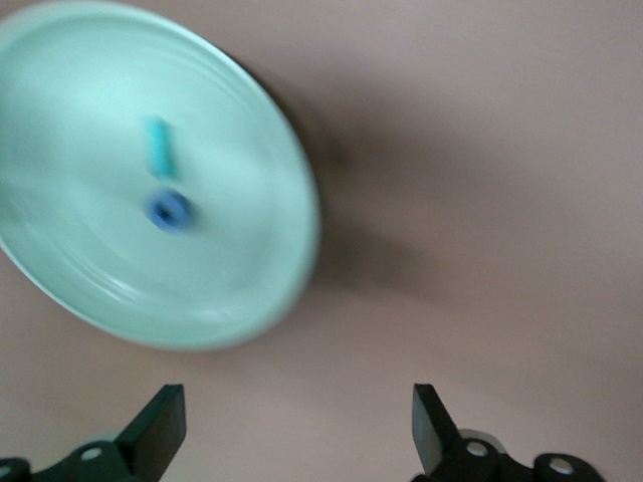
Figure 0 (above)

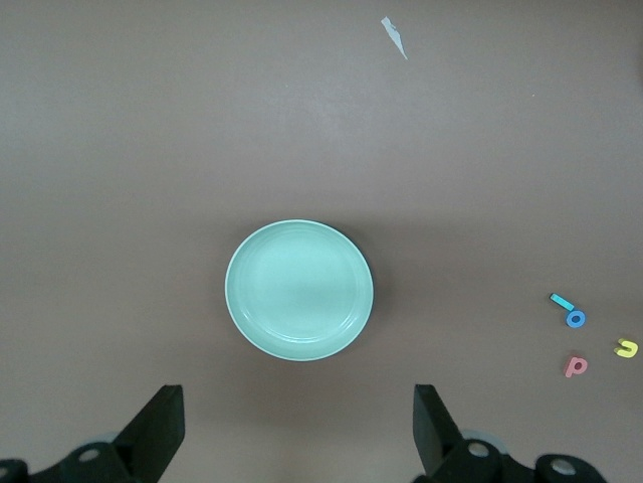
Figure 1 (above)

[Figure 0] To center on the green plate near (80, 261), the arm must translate left.
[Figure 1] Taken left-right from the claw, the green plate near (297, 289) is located 27 mm left.
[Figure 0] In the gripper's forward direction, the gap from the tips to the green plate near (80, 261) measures 94 mm.
